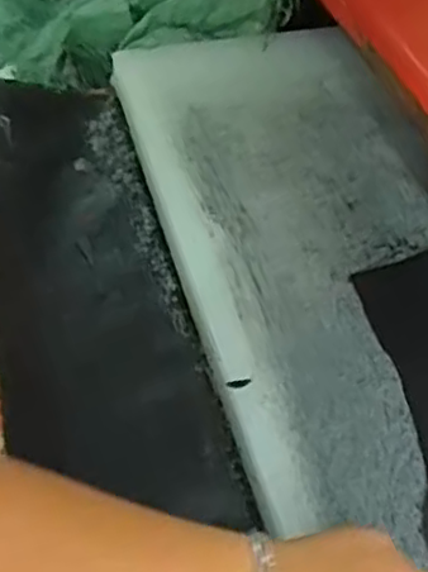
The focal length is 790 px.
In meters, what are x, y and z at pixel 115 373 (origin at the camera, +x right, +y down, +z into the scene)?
(-0.065, 0.058, 0.546)

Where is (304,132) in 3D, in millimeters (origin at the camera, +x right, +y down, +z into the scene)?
(78, -132, 670)

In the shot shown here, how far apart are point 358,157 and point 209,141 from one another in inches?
4.92

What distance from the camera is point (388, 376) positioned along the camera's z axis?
52.3 cm

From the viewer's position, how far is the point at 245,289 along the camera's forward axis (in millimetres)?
556

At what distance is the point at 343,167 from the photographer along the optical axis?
2.082ft

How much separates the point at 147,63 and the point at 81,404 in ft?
1.017

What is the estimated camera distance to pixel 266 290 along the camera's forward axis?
22.02 inches

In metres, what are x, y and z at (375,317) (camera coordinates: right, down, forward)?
(0.113, 0.021, 0.553)

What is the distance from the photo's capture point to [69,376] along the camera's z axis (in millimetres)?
543

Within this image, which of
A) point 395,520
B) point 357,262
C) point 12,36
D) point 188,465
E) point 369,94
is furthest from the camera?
point 12,36

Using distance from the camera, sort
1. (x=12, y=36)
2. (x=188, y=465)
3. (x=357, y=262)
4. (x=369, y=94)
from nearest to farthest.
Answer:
(x=188, y=465)
(x=357, y=262)
(x=369, y=94)
(x=12, y=36)

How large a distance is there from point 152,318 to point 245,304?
69 millimetres

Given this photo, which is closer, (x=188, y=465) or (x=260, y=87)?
(x=188, y=465)

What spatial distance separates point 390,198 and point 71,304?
10.13 inches

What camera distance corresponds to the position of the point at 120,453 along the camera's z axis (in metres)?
0.519

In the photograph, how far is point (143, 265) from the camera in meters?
0.603

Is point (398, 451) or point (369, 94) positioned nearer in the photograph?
point (398, 451)

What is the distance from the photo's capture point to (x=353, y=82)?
687mm

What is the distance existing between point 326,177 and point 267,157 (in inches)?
2.00

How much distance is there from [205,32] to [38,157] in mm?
221

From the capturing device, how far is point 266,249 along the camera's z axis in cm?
58.1

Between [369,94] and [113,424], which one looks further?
[369,94]
